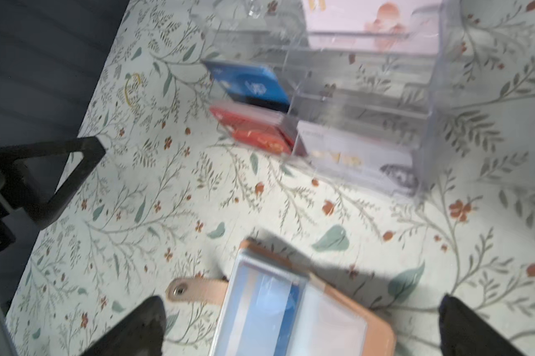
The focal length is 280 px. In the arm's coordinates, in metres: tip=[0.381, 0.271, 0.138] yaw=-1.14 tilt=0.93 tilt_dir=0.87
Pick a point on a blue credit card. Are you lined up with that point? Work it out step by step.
Blue credit card: at (250, 83)
Where the gripper would land, going straight down: (388, 284)
Offset right in the picture ≈ -0.084 m
Offset up in the picture ≈ 0.148 m
Picture right, in the arm's axes = (cos(yaw), sin(yaw)) = (cos(-1.14), sin(-1.14)) = (0.418, -0.909)
Picture up, in the arm's axes = (-sin(yaw), cos(yaw)) = (0.909, 0.418)
Move = offset right × picture right + offset up × picture up = -0.084 × (0.418, -0.909) + 0.148 × (0.909, 0.418) = (0.099, 0.138) m
Goal = tip + move = (0.381, 0.271) + (0.099, 0.138) = (0.480, 0.409) m
Length of the move = √(0.099² + 0.138²) = 0.170 m
Lined up (within 0.02 m)? 0.170 ≥ 0.02, so no
